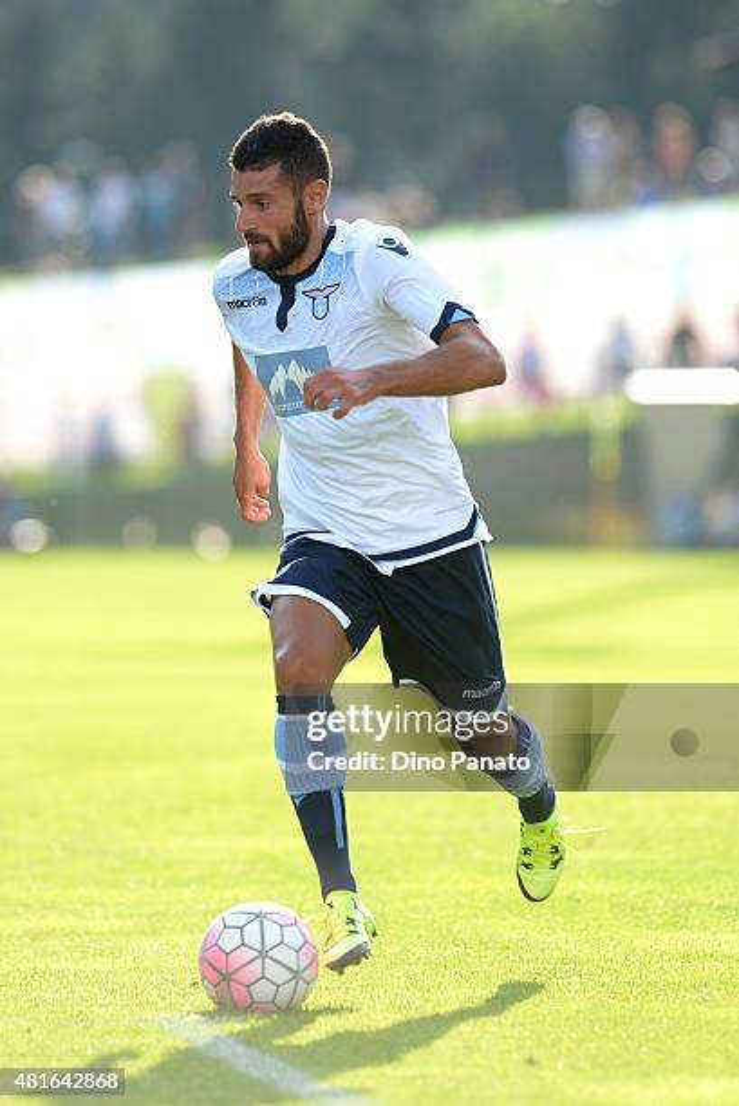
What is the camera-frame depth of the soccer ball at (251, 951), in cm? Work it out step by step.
Edges: (197, 957), (318, 957)
Real size parallel to the image plane ≈ 31.6 cm
Size in pixels = 318 − 197 = 121 px
Focal length ≈ 4910 px
Depth = focal length × real size / size in pixels = 4910 × 31.6 / 121 = 1282.3 cm
